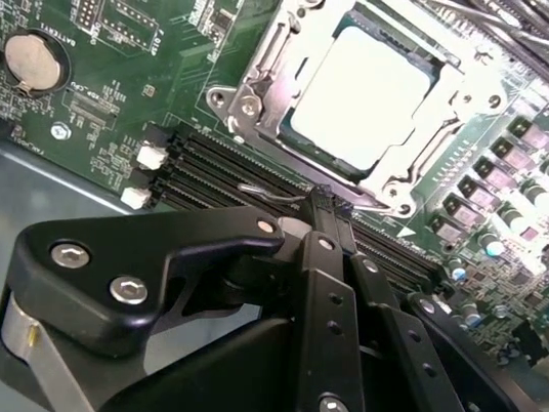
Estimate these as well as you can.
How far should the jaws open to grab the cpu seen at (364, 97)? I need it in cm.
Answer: roughly 4.3 cm
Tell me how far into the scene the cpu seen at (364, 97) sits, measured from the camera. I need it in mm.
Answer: roughly 152 mm
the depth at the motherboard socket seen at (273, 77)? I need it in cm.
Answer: roughly 15.1 cm
